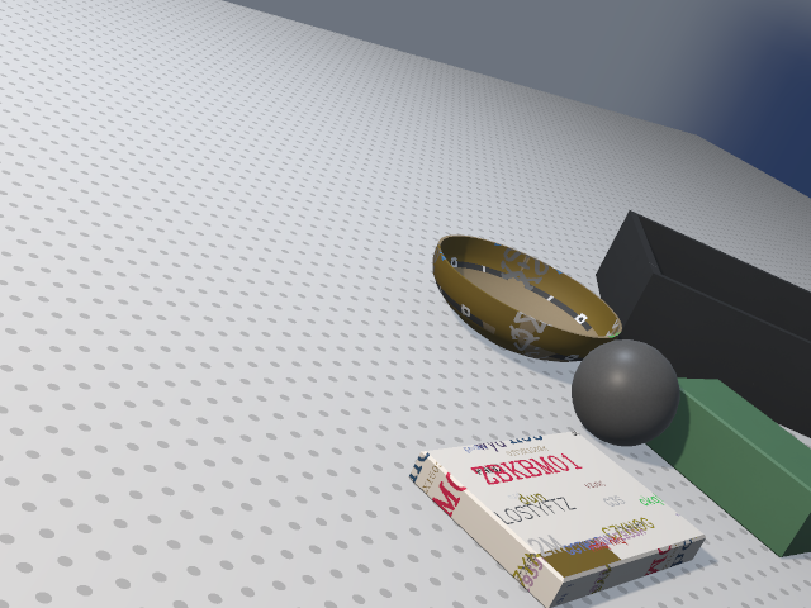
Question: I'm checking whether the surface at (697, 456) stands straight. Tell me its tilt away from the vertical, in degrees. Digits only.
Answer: 0

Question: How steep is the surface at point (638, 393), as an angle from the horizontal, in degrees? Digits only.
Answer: 66

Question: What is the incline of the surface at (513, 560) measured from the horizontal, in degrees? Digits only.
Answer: 90

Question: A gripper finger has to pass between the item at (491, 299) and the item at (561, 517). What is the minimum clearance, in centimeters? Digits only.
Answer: 5

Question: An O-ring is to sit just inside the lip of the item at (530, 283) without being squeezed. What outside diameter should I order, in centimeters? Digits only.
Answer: 8

